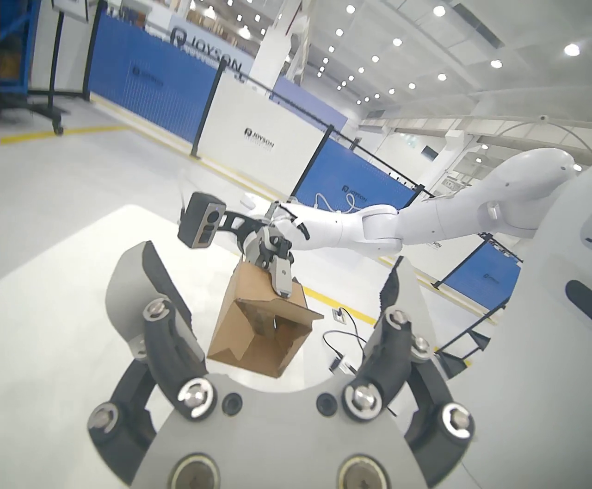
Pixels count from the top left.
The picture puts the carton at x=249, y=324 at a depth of 22.0 centimeters.
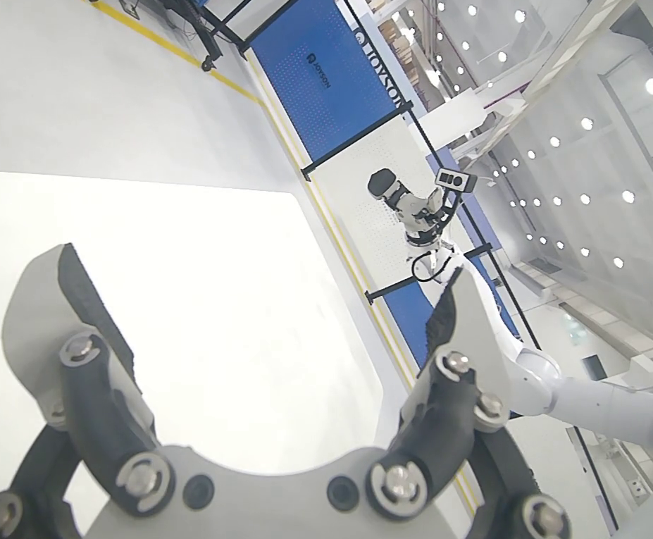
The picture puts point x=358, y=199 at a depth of 337.9 centimeters.
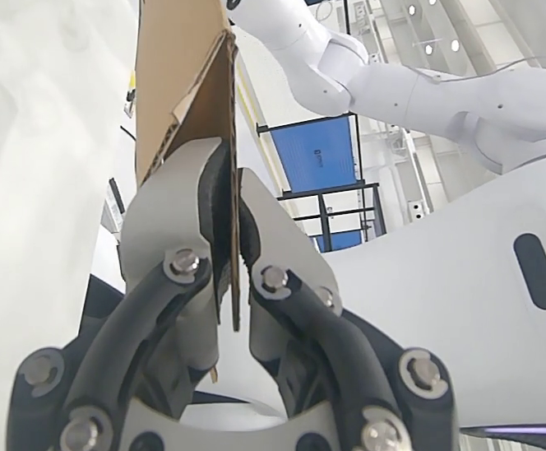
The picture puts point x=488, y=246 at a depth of 40.7 centimeters.
